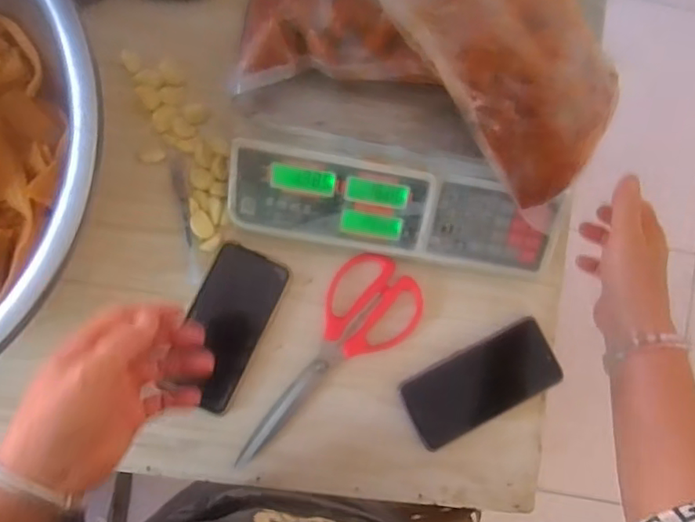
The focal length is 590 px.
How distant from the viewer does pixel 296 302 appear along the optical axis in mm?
621

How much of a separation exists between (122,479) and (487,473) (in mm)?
877

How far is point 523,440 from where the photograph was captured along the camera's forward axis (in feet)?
2.015

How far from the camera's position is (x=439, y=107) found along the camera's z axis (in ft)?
1.768

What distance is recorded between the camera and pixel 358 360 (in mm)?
609

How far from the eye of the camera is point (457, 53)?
44.1 centimetres

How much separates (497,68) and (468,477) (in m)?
0.408

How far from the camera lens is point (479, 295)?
0.625 metres

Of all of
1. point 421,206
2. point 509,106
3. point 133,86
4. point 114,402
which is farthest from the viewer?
point 133,86

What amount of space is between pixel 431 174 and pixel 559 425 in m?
0.887

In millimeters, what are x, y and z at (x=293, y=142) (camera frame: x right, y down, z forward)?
(-47, -108, 551)

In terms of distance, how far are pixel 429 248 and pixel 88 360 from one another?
1.100 feet

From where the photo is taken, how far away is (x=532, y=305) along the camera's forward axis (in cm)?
62.8

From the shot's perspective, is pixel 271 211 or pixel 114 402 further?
pixel 271 211

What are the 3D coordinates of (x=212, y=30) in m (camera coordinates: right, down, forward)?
(-0.142, -0.248, 0.664)

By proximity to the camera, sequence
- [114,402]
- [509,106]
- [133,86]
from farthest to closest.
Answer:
[133,86]
[509,106]
[114,402]

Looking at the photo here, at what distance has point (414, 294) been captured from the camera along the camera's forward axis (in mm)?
619

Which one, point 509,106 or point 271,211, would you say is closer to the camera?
point 509,106

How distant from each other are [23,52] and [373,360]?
464 mm

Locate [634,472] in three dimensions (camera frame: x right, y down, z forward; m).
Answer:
(0.202, 0.148, 0.397)

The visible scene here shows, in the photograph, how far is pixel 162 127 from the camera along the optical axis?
25.10 inches

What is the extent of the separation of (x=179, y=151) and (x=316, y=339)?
0.791 ft
